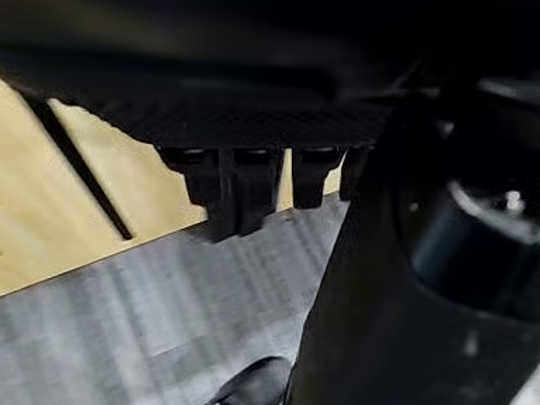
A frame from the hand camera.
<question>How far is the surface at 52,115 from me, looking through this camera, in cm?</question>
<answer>32.7 centimeters.</answer>
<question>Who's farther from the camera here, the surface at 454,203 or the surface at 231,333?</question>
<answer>It would be the surface at 231,333.</answer>
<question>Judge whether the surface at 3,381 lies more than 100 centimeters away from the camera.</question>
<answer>Nope</answer>
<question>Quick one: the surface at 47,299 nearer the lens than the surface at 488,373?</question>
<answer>Nope</answer>
